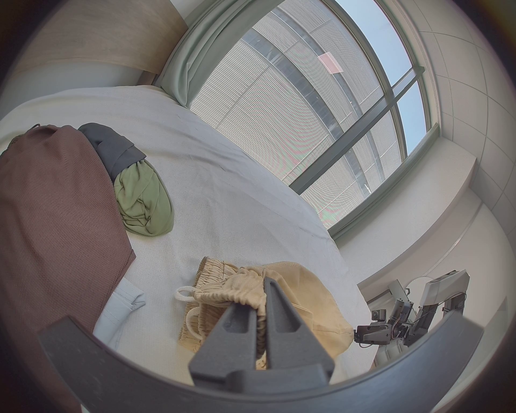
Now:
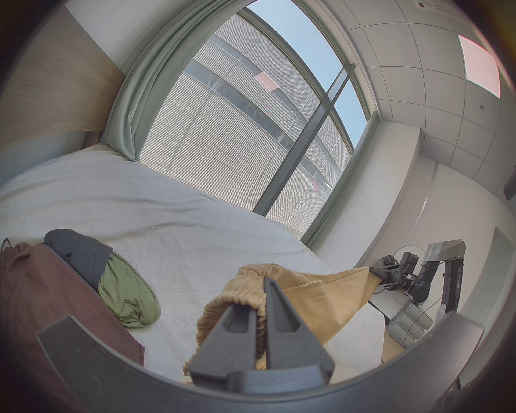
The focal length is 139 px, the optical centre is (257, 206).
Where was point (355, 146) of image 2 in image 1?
[409, 153]
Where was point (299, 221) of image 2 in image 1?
[331, 212]
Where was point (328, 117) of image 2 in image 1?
[388, 113]
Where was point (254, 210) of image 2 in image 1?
[289, 186]
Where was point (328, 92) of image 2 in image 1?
[393, 87]
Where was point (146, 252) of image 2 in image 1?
[178, 174]
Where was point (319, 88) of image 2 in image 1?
[385, 80]
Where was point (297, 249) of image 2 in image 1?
[323, 235]
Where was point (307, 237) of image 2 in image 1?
[334, 230]
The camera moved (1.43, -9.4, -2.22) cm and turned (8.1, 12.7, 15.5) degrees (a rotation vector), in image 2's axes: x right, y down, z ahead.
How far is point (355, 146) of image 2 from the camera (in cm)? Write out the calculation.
Same point in image 1: (409, 153)
Lens distortion: too large to triangulate
Depth by eye ≈ 189.1 cm
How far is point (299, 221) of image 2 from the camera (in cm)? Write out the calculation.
Same point in image 1: (331, 212)
Lens distortion: small
Corrected for the turn = (331, 212) rotated by (-8.1, -12.7, -15.5) degrees = (297, 216)
Parallax in y = 216 − 221 = -5 px, too small to triangulate
Depth by eye ≈ 198.2 cm
